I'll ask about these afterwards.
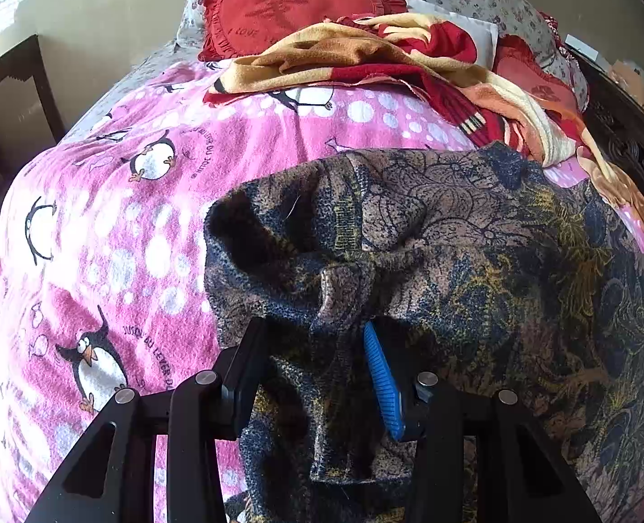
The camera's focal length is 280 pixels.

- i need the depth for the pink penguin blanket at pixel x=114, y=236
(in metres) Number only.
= 0.123
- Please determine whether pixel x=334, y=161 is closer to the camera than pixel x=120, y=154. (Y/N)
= Y
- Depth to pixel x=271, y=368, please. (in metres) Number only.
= 0.107
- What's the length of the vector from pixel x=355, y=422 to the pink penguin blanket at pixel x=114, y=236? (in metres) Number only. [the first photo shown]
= 0.154
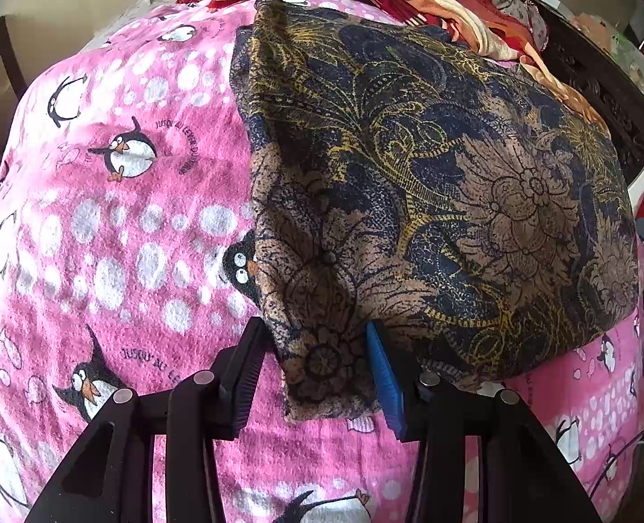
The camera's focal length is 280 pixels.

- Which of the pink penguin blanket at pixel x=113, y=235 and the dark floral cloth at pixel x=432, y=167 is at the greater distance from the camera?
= dark floral cloth
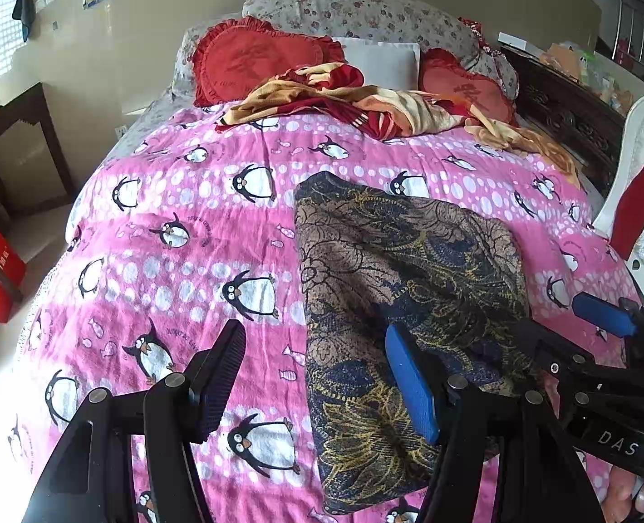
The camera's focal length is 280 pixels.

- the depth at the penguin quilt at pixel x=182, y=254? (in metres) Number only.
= 0.274
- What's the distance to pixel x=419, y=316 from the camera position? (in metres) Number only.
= 0.207
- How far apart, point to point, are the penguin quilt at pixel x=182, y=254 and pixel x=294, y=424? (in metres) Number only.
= 0.204
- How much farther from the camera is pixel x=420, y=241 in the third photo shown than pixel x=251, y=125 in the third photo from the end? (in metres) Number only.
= 0.104
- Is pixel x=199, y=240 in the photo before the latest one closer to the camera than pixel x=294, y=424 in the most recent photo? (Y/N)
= Y
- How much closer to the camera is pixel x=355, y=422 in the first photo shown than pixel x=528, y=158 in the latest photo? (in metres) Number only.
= 0.353
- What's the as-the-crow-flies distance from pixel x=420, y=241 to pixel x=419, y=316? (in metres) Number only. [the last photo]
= 0.089
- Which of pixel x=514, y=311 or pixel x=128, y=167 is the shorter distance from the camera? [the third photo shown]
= pixel x=514, y=311
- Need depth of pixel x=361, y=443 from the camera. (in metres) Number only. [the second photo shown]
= 0.109
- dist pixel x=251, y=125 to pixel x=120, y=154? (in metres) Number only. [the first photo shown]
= 0.101
